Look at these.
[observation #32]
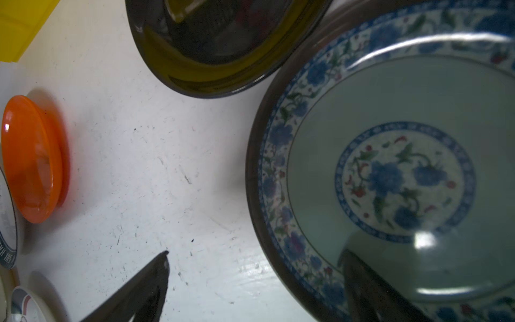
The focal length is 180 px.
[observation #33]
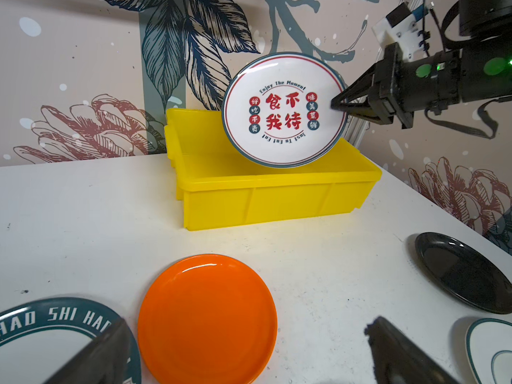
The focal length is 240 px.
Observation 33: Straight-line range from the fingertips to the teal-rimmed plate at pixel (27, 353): 25.6 cm.
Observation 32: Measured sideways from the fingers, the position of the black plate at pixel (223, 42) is 2.2 cm to the left.
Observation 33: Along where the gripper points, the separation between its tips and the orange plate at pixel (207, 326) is 11.6 cm.
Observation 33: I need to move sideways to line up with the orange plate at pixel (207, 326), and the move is 4.5 cm to the left.
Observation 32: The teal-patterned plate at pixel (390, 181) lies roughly 7.5 cm from the fingertips.
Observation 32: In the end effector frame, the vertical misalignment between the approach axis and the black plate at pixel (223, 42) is 9.9 cm up.
